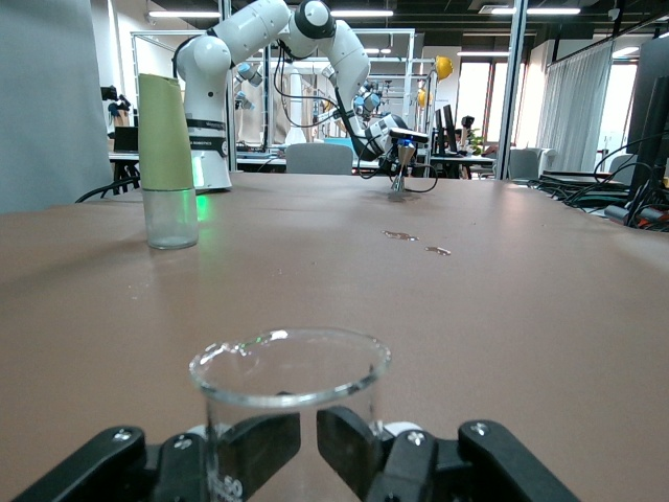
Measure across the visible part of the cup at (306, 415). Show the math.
Real size ≈ 4.6 cm
Endpoints: (207, 415), (375, 415)
Apparent size = 375 - 207 = 168 px
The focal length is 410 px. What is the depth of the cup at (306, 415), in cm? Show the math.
Distance from the camera = focal length · real size / apparent size = 410 · 4.6 / 168 = 11.2 cm
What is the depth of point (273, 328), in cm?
34.9
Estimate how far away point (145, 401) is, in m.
0.252
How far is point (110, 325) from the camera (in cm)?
34.8
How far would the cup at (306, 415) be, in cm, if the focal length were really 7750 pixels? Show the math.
Distance from the camera = focal length · real size / apparent size = 7750 · 4.6 / 168 = 212.2 cm
